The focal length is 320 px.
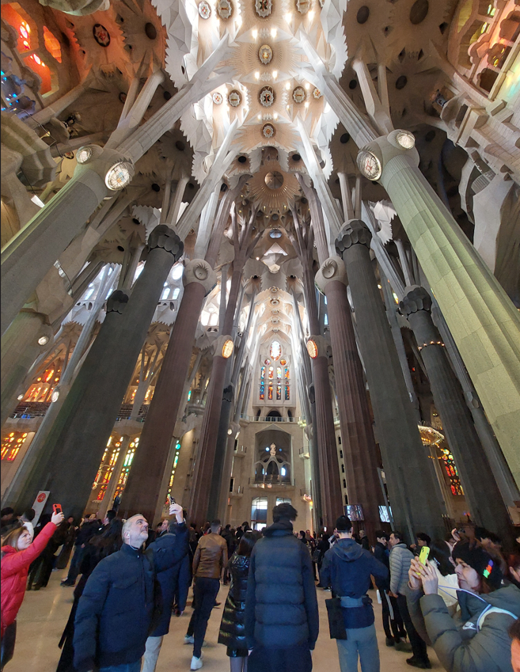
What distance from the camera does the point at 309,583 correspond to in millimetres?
2277

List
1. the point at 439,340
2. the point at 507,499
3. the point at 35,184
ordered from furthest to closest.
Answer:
1. the point at 439,340
2. the point at 507,499
3. the point at 35,184

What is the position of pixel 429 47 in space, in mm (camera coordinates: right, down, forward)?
(5030, -8555, 9492)

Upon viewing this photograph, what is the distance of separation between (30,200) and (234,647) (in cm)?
672

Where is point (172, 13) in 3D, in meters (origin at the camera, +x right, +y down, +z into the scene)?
(-2.56, -9.51, 9.41)

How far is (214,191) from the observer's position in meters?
16.1

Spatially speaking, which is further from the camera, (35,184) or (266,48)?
(266,48)

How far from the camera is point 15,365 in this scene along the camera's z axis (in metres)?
3.57

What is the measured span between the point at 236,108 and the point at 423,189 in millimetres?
14386

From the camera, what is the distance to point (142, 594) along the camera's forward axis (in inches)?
84.7

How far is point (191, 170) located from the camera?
40.3 ft

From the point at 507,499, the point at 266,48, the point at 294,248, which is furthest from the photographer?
the point at 294,248

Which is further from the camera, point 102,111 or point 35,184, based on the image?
point 102,111

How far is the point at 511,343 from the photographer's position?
4.10 meters

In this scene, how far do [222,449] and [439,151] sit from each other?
15.4 metres

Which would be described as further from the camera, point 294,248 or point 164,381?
point 294,248

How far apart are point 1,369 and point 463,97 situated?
1190 centimetres

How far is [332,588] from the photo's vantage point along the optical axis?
2637 mm

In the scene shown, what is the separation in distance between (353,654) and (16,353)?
467 centimetres

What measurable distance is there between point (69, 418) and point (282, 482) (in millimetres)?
21390

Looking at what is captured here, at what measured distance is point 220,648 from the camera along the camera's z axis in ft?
12.0

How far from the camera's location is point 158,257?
10.0 m

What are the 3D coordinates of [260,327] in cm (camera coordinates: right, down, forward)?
(8, -85, 3112)
